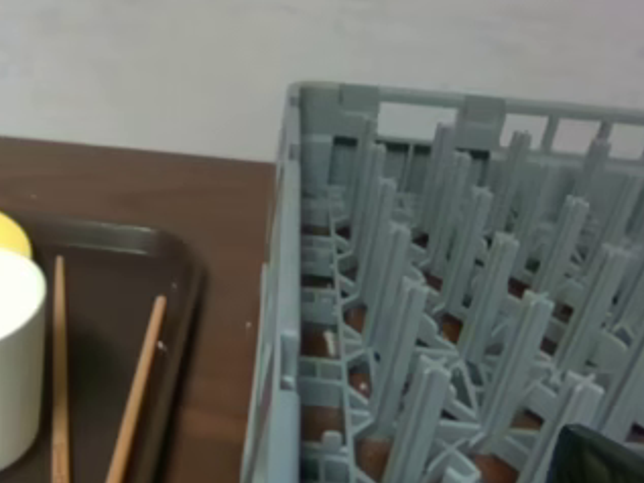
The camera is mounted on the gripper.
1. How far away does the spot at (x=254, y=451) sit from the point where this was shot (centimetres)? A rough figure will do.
24 centimetres.
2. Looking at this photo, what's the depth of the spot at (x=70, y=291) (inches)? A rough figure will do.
Close to 16 inches.
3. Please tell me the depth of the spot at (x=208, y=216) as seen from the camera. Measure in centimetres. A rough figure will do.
The camera is 52 centimetres from the spot at (x=208, y=216).
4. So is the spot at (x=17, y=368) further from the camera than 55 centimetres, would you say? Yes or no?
No
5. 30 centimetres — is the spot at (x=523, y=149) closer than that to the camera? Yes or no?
No
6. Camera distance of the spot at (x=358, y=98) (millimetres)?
That's 523 millimetres.
